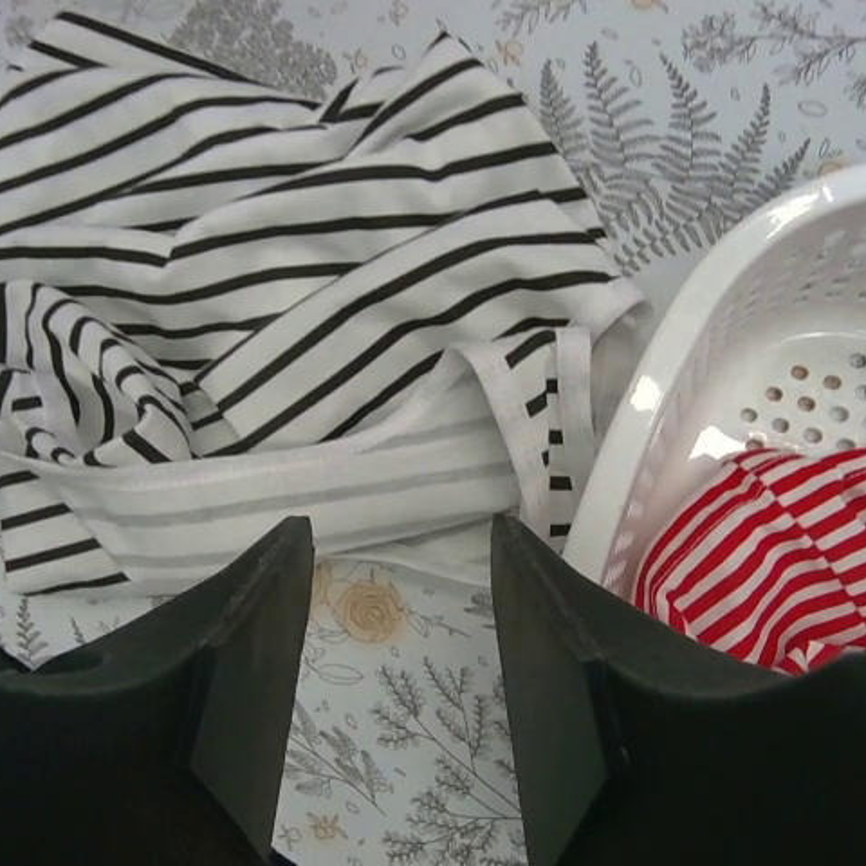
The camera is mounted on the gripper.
**Looking at the gripper, is the red-and-white striped garment at <803, 542> off to its left or its right?**
right

**Suppose you drive the end effector forward by 1 inch. Would you still come up short of the red-and-white striped garment at <803, 542>? Return a boolean.**
true

